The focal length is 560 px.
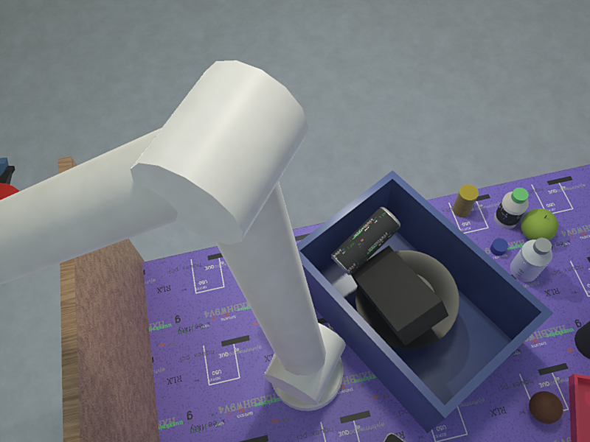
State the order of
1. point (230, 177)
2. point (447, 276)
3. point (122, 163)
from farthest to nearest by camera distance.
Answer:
point (447, 276) > point (122, 163) > point (230, 177)

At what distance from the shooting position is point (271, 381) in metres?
0.980

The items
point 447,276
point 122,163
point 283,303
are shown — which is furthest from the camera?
point 447,276

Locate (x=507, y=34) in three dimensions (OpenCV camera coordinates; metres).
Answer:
(1.010, -0.887, 2.643)

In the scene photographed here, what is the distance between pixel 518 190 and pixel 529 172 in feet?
4.167

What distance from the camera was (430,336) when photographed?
39.97 inches

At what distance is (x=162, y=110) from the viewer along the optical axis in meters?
2.526

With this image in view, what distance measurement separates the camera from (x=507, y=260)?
1159 mm

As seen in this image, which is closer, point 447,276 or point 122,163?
point 122,163

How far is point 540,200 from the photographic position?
48.15 inches

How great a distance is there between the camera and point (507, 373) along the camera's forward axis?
3.449ft

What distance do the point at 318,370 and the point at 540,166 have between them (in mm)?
1734

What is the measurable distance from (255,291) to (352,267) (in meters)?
0.414

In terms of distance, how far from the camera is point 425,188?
2264 mm

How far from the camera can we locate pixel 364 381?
1057mm

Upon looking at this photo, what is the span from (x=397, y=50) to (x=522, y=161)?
2.607ft

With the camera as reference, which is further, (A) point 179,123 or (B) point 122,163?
(B) point 122,163

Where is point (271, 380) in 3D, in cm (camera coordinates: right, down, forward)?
(-4.2, 27.8, 97.0)

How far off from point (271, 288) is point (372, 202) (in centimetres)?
51.2

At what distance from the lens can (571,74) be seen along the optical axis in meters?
2.509

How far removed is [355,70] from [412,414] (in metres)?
1.893

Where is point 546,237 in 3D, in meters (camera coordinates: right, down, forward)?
(0.510, 0.034, 1.132)
